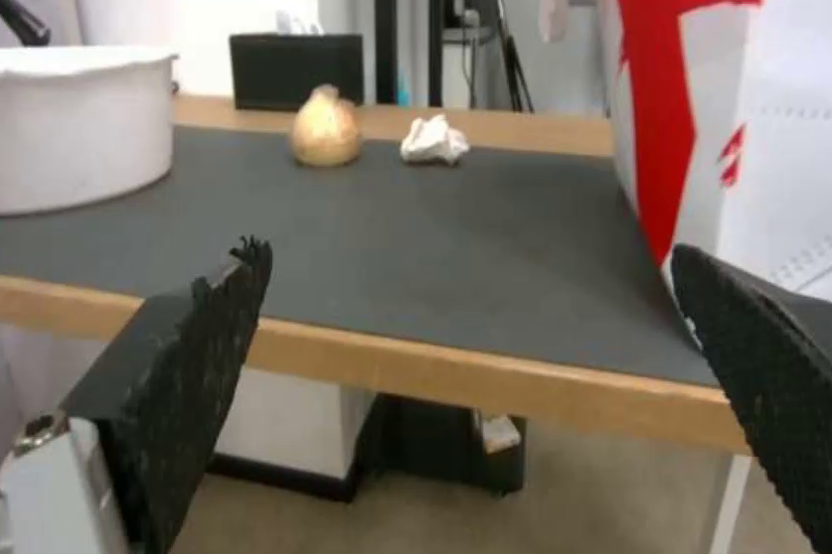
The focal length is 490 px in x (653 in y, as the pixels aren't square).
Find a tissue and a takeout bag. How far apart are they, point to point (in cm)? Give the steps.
Tissue: pixel (434, 139), depth: about 54.4 cm
Takeout bag: pixel (802, 98), depth: about 21.2 cm
Difference in the image plane: about 16.9 cm
Depth difference = 54.4 - 21.2 = 33.2 cm
Straight-line distance = sqrt(difference in the image plane^2 + depth difference^2) = sqrt(16.9^2 + 33.2^2) = 37.3 cm
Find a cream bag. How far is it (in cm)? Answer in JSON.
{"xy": [325, 129], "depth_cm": 53.7}
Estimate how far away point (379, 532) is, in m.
1.188
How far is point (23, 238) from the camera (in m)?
0.384
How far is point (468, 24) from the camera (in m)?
2.030
